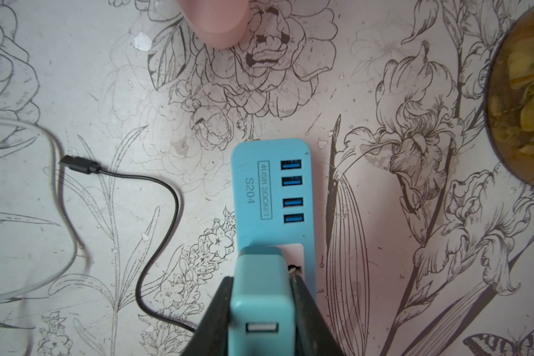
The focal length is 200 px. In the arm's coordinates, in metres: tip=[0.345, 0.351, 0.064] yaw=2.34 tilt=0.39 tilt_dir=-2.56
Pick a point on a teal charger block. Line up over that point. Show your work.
Teal charger block: at (261, 309)
Going straight down, the gripper lands at: (262, 288)
Gap right in the picture ~ -0.002 m
Gap up in the picture ~ 0.006 m (measured in the arm's xy plane; from this camera angle, the point appears below the landing spot)
Picture right, in the arm's axes = (cos(yaw), sin(yaw)) = (cos(2.34), sin(2.34)) = (-0.696, 0.718)
Picture up, in the arm's axes = (-sin(yaw), cos(yaw)) = (-0.718, -0.696)
Move = gap right * picture right + gap up * picture up = -0.002 * (-0.696, 0.718) + 0.006 * (-0.718, -0.696) = (-0.003, -0.006) m
Goal = tip + move = (0.345, 0.351) + (-0.003, -0.006) = (0.342, 0.345) m
Length of the move = sqrt((-0.003)**2 + (-0.006)**2) = 0.007 m
Lined up before the move (within 0.02 m)? 0.007 < 0.02, so yes
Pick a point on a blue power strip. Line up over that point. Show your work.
Blue power strip: at (271, 166)
Going straight down, the gripper lands at: (262, 288)
Gap right in the picture ~ 0.007 m
Gap up in the picture ~ 0.053 m
Picture right, in the arm's axes = (cos(yaw), sin(yaw)) = (cos(2.34), sin(2.34)) = (-0.696, 0.718)
Picture up, in the arm's axes = (-sin(yaw), cos(yaw)) = (-0.718, -0.696)
Move = gap right * picture right + gap up * picture up = 0.007 * (-0.696, 0.718) + 0.053 * (-0.718, -0.696) = (-0.043, -0.032) m
Goal = tip + move = (0.345, 0.351) + (-0.043, -0.032) = (0.302, 0.319) m
Length of the move = sqrt((-0.043)**2 + (-0.032)**2) = 0.054 m
Lined up before the move (within 0.02 m)? 0.054 >= 0.02, so no
